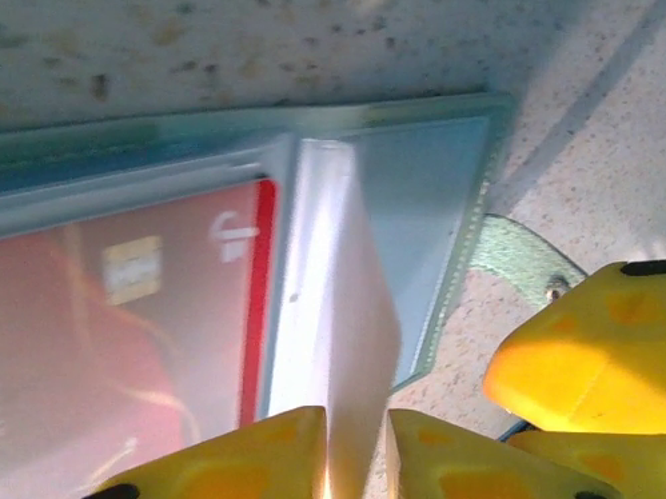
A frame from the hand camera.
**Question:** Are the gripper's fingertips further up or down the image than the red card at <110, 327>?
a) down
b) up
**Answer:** a) down

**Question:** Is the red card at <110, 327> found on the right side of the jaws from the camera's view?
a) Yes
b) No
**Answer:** b) No

